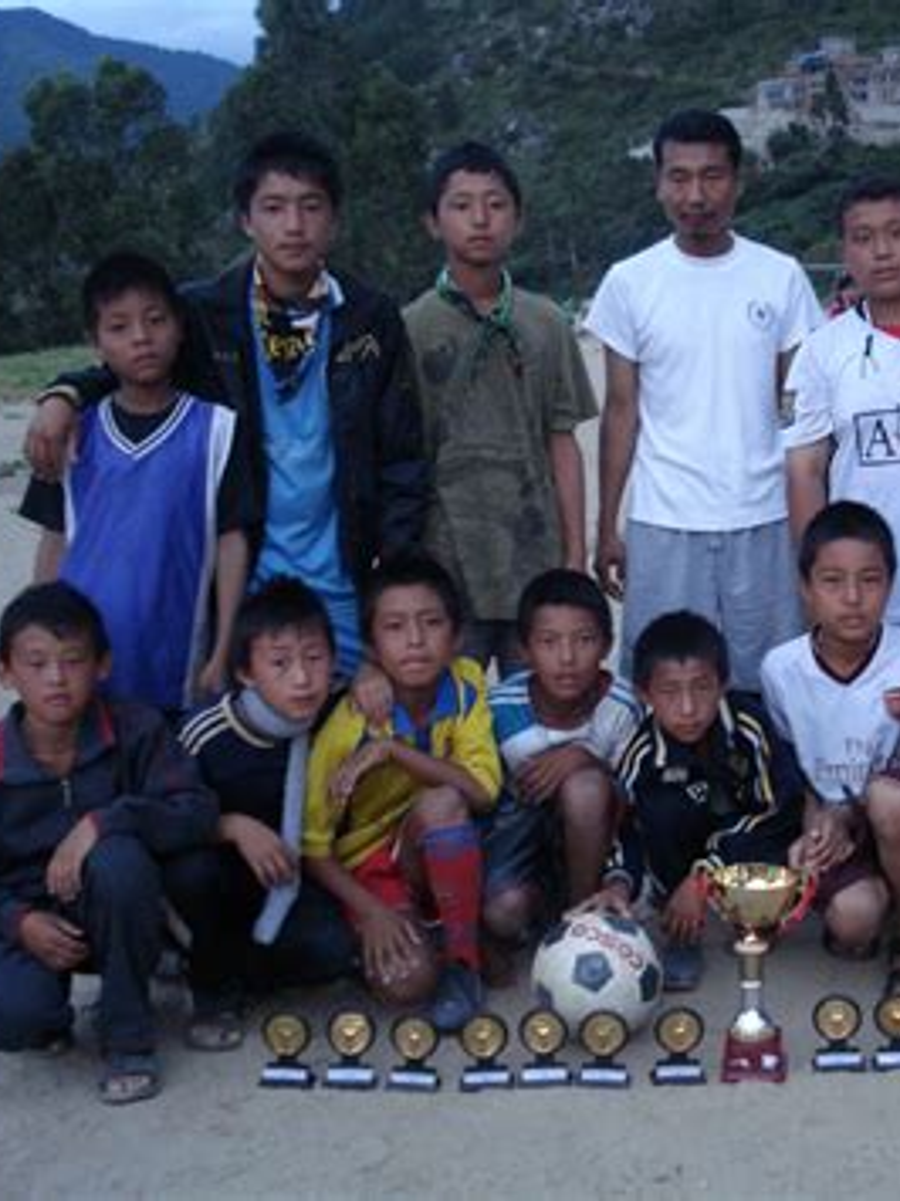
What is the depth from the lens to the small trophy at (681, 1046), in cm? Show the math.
Edge pixels: (678, 1006), (678, 1085)
Physical size parallel to the image plane ≈ 16.7 cm
Apparent size = 1085 - 1006 = 79 px
Focal length ≈ 1680 px
Distance = focal length * physical size / apparent size = 1680 * 16.7 / 79 = 355.1 cm
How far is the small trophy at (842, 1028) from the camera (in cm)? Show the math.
Edge pixels: (839, 993), (839, 1071)
Physical size parallel to the image plane ≈ 16.3 cm
Apparent size = 1071 - 993 = 78 px
Distance = focal length * physical size / apparent size = 1680 * 16.3 / 78 = 351.1 cm
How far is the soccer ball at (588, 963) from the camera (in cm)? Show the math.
Edge pixels: (530, 971), (663, 970)
Physical size parallel to the image plane ≈ 28.7 cm
Apparent size = sqrt((663 - 530)^2 + (971 - 970)^2) = 133 px
Distance = focal length * physical size / apparent size = 1680 * 28.7 / 133 = 362.5 cm
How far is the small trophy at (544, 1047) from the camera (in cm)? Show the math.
Edge pixels: (543, 1008), (543, 1087)
Physical size parallel to the image plane ≈ 16.5 cm
Apparent size = 1087 - 1008 = 79 px
Distance = focal length * physical size / apparent size = 1680 * 16.5 / 79 = 350.9 cm
